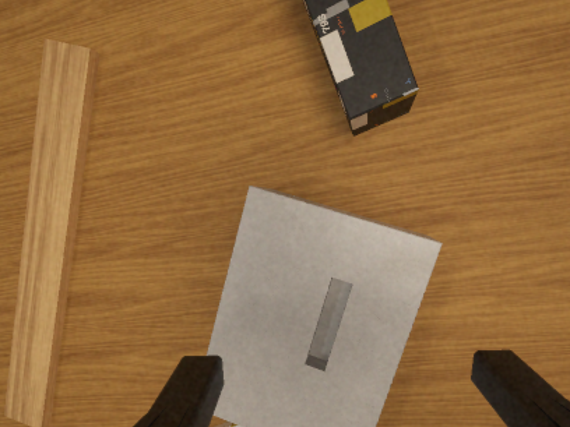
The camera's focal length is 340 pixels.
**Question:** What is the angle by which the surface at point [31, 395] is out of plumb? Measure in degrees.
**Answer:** 90 deg.

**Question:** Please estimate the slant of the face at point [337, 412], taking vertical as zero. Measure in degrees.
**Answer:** 90 deg.

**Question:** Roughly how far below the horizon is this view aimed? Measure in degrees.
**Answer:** 76 deg.

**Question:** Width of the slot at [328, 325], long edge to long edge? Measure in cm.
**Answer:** 1 cm.

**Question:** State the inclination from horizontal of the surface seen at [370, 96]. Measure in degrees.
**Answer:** 0 deg.

